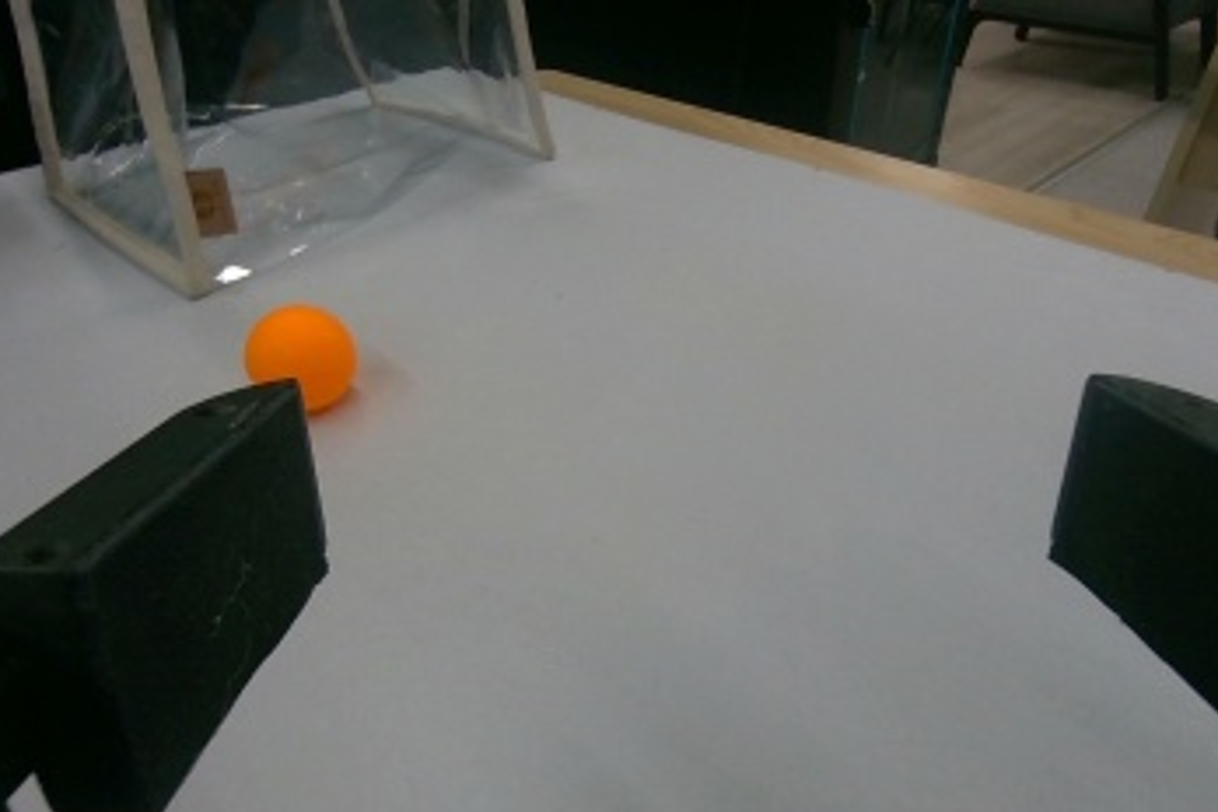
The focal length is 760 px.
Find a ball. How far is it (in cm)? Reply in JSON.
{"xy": [302, 355], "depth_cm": 27.6}
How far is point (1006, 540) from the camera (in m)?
0.24
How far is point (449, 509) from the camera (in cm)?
25.1
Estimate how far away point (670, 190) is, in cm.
45.2
